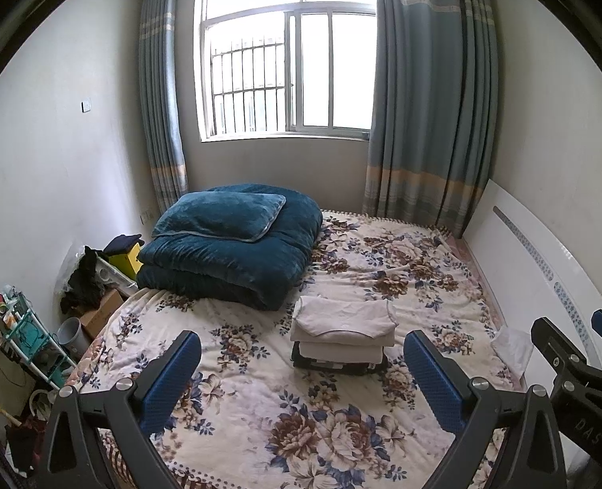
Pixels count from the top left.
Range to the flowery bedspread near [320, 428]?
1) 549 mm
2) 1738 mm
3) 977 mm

1

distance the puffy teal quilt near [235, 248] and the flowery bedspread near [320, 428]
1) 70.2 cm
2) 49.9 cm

1

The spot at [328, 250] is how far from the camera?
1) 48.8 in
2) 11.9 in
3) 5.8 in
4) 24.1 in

1

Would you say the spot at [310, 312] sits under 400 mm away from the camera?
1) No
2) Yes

1

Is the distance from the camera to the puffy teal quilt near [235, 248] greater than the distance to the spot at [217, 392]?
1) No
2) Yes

2

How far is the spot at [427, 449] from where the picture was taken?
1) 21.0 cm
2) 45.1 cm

2

